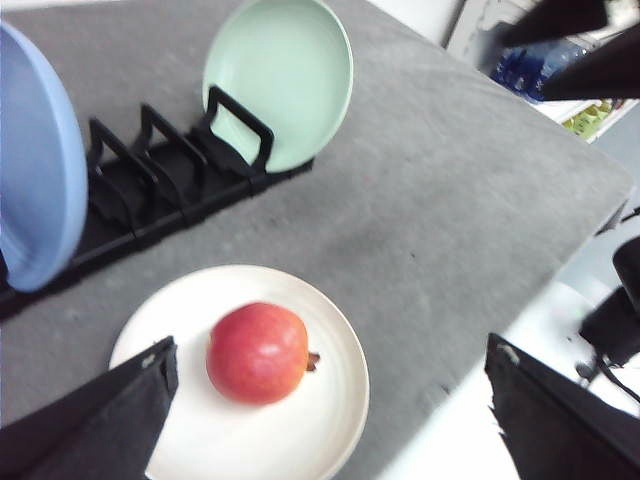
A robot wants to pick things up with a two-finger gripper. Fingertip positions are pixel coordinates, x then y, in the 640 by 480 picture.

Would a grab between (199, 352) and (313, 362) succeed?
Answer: Yes

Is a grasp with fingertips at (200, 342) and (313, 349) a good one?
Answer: Yes

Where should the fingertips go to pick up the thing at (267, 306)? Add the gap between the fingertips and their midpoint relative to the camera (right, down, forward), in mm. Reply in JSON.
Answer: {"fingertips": [[201, 340], [312, 366]], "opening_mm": 90, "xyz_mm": [-59, 91, 361]}

